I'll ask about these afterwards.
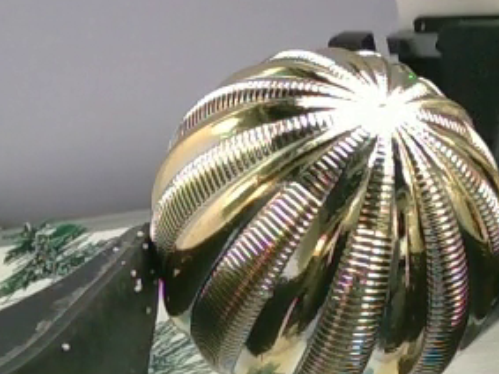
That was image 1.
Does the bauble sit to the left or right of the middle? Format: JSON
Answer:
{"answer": "right"}
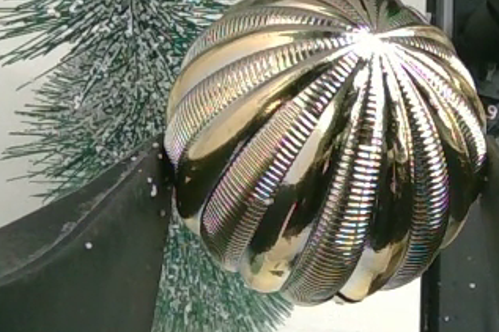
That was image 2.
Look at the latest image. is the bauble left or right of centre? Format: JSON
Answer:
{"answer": "right"}
